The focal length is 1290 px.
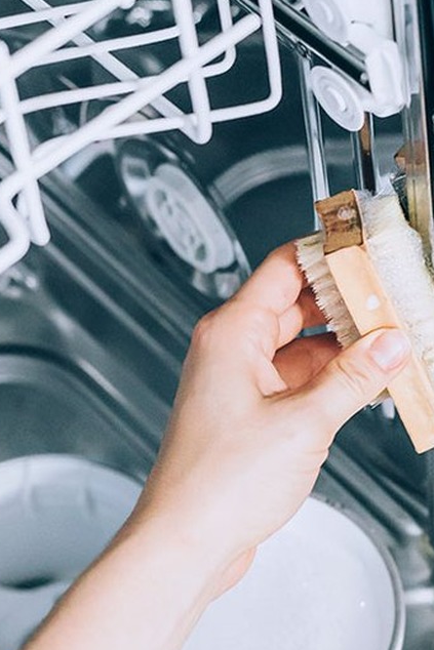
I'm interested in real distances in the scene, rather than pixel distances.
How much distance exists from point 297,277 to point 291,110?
12 centimetres

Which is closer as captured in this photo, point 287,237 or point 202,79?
point 202,79

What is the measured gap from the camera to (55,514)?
3.41 feet

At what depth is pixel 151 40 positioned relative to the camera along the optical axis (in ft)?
2.10

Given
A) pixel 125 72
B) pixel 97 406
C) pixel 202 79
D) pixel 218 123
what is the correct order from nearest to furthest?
pixel 202 79
pixel 125 72
pixel 218 123
pixel 97 406

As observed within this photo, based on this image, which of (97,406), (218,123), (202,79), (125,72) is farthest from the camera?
(97,406)

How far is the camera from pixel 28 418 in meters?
1.11

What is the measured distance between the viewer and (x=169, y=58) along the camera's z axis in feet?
2.94

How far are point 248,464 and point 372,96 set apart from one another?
20 centimetres

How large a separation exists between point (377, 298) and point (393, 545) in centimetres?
34

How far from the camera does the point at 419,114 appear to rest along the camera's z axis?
64 cm

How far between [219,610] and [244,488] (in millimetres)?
264

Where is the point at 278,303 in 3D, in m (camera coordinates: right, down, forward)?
(0.03, -0.01, 0.73)

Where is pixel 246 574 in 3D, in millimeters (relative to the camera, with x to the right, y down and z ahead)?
(21, 180, 921)

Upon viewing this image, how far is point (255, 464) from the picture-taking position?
0.67 meters

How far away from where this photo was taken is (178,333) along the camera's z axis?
3.51 feet

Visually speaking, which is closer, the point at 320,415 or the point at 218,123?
the point at 320,415

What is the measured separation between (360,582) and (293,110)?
0.33 metres

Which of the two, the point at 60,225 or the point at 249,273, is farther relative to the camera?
the point at 60,225

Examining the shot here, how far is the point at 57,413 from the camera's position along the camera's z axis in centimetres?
111

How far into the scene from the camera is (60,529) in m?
1.03

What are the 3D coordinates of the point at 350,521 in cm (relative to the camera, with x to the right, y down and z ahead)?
(10, 14, 92)

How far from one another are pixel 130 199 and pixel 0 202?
1.74 feet
